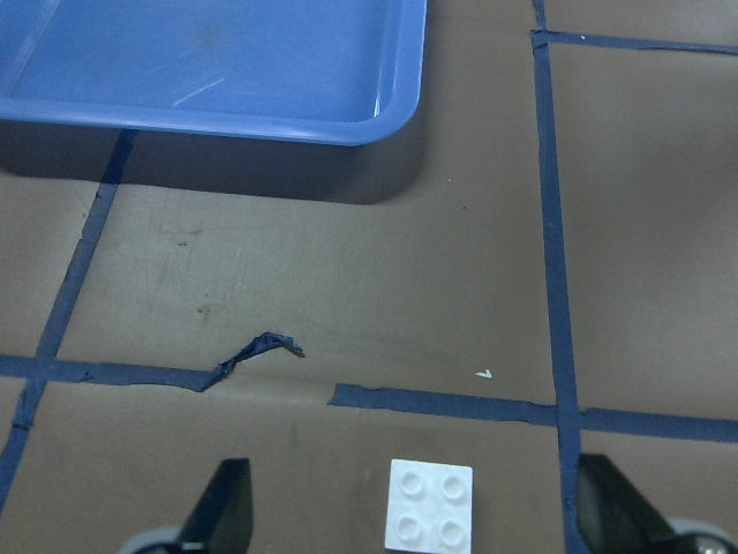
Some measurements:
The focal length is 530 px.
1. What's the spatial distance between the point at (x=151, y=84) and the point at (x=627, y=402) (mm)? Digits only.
313
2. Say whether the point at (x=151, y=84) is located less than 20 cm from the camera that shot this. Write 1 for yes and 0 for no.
0
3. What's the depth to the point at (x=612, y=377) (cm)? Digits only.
24
